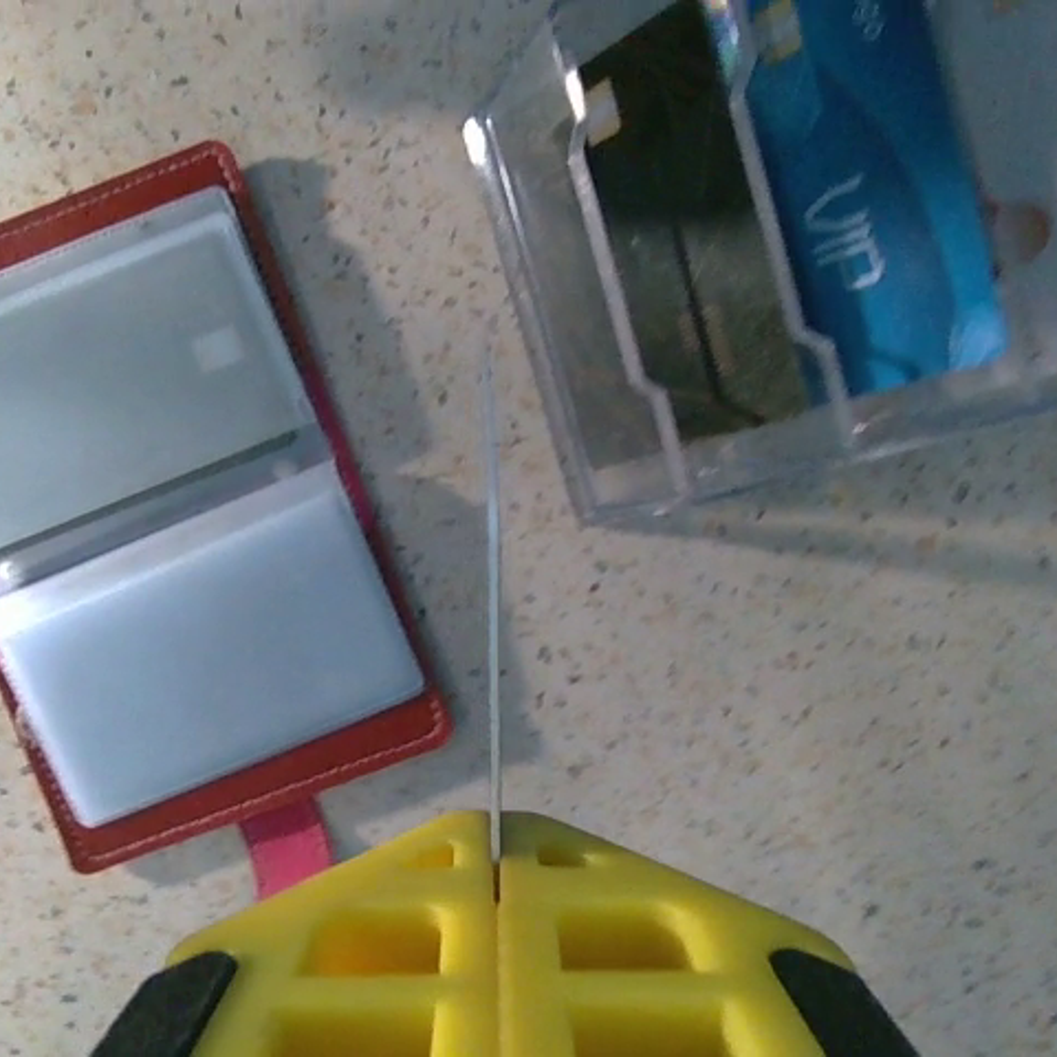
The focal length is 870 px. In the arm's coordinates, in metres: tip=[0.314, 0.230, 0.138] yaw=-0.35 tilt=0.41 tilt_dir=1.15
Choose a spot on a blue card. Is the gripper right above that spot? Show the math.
Blue card: at (868, 199)
Spot straight below the gripper: (480, 646)
Offset right in the image ≈ 0.076 m
Offset up in the image ≈ 0.097 m
Image right, in the arm's axes = (cos(yaw), sin(yaw)) = (cos(-0.35), sin(-0.35)) = (0.939, -0.343)
Image up, in the arm's axes = (-sin(yaw), cos(yaw)) = (0.343, 0.939)
Move = offset right × image right + offset up × image up = 0.076 × (0.939, -0.343) + 0.097 × (0.343, 0.939) = (0.105, 0.065) m
New position = tip + move = (0.314, 0.230) + (0.105, 0.065) = (0.419, 0.295) m
Distance to move = √(0.105² + 0.065²) = 0.123 m
Lined up (within 0.02 m)? 0.123 ≥ 0.02, so no
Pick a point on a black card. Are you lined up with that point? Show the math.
Black card: at (681, 243)
Spot straight below the gripper: (480, 646)
Offset right in the image ≈ 0.042 m
Offset up in the image ≈ 0.091 m
Image right, in the arm's axes = (cos(yaw), sin(yaw)) = (cos(-0.35), sin(-0.35)) = (0.939, -0.343)
Image up, in the arm's axes = (-sin(yaw), cos(yaw)) = (0.343, 0.939)
Move = offset right × image right + offset up × image up = 0.042 × (0.939, -0.343) + 0.091 × (0.343, 0.939) = (0.071, 0.071) m
New position = tip + move = (0.314, 0.230) + (0.071, 0.071) = (0.385, 0.301) m
Distance to move = √(0.071² + 0.071²) = 0.100 m
Lined up (within 0.02 m)? 0.100 ≥ 0.02, so no
